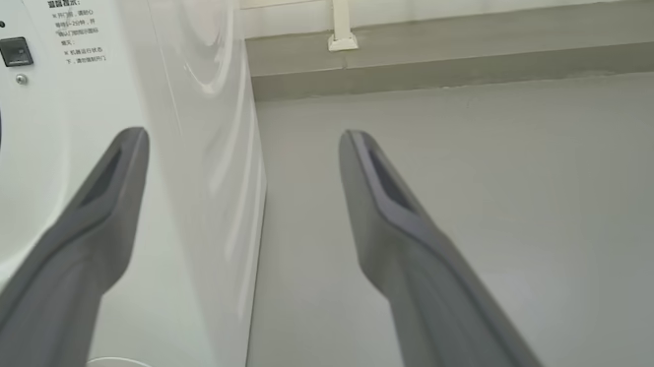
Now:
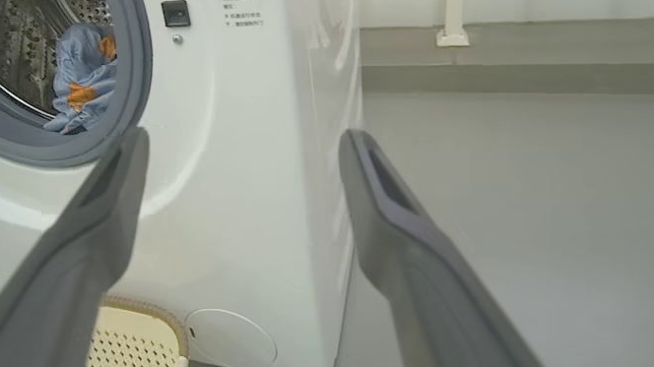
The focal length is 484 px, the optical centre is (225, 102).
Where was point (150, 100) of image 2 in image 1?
[2, 146]
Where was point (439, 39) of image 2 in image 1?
[330, 44]
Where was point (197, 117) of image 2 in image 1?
[56, 160]
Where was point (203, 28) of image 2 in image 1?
[45, 66]
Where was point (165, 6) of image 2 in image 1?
[2, 44]
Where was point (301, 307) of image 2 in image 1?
[194, 343]
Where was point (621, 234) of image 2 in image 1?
[501, 219]
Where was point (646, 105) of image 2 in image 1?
[517, 93]
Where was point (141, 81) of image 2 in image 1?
out of view
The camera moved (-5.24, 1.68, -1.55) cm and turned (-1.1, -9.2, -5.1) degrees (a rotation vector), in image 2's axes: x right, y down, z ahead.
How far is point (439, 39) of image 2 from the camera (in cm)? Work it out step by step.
Match in image 1: (330, 44)
Lens distortion: small
With the camera's turn undone = (330, 44) rotated by (1.1, 9.2, 5.1) degrees = (421, 45)
Disparity in x = 421 - 439 = -18 px
Pixels from centre = 421 - 225 = 196 px
Depth = (focal length * move right - pixels from centre * move ahead) / disparity = (484 * (-5.24) - 196 * (-1.55)) / (-18) = (-2536.16 - (-303.8)) / (-18) = -2232.36 / (-18) = 124.0 cm
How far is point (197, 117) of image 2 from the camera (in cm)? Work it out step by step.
Match in image 1: (56, 160)
Lens distortion: small
With the camera's turn undone = (56, 160) rotated by (1.1, 9.2, 5.1) degrees = (136, 137)
Disparity in x = 136 - 197 = -61 px
Pixels from centre = 136 - 225 = -89 px
Depth = (focal length * move right - pixels from centre * move ahead) / disparity = (484 * (-5.24) - (-89) * (-1.55)) / (-61) = (-2536.16 - 137.95) / (-61) = -2674.11 / (-61) = 43.8 cm
